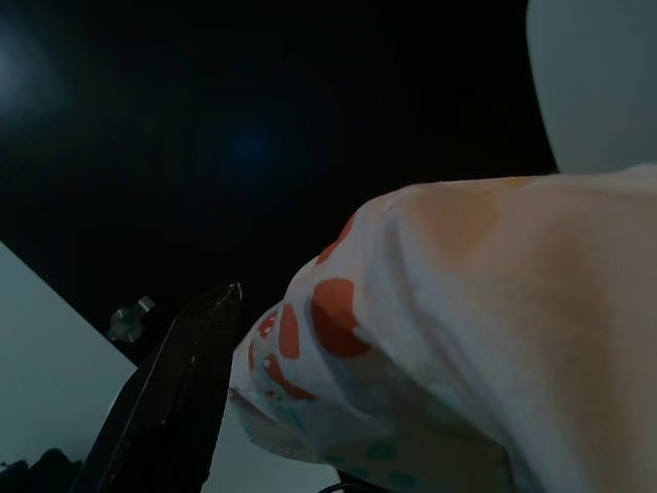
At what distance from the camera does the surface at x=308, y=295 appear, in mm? 103mm
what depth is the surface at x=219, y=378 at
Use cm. 8.9cm
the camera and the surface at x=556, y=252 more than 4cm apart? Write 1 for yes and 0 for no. 1
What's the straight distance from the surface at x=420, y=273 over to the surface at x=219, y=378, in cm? 4.9cm
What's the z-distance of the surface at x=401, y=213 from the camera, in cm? 8.2cm
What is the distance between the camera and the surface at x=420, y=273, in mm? 73mm
